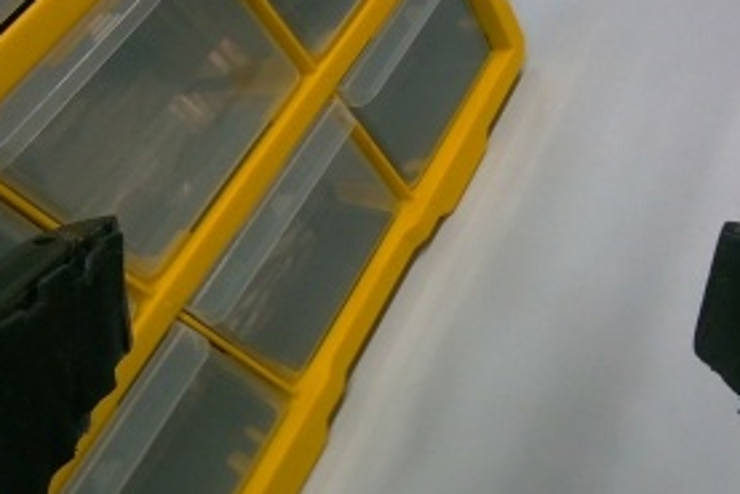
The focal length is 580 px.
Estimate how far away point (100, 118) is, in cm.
20.3
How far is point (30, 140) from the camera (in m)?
0.18
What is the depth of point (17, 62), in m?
0.18
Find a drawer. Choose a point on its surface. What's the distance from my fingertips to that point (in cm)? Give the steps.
Where the fingertips would meet: pixel (407, 258), depth ~ 11.4 cm
Drawer: pixel (116, 137), depth ~ 20.8 cm
Ahead = object depth - fingertip depth = 20.8 - 11.4 = 9.4 cm
Right of the fingertips ~ -9.6 cm
Down from the fingertips ~ -3.7 cm
Distance = sqrt(ahead**2 + right**2 + down**2) = sqrt(9.4**2 + (-9.6)**2 + (-3.7)**2) = 13.9 cm
